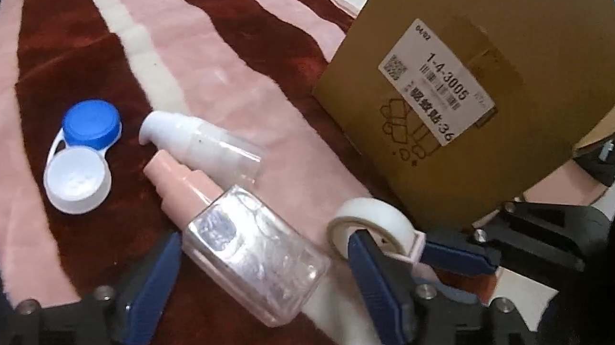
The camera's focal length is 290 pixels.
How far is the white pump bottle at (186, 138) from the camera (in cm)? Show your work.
True size ≈ 6.0 cm
Opposite edges: (146, 118), (257, 176)
Size in pixels = √((257 - 146)² + (176 - 118)²) = 125 px
Distance from the camera = focal length × true size / size in pixels = 290 × 6.0 / 125 = 13.9 cm
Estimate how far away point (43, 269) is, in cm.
8.8
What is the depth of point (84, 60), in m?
0.15
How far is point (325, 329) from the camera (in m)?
0.11
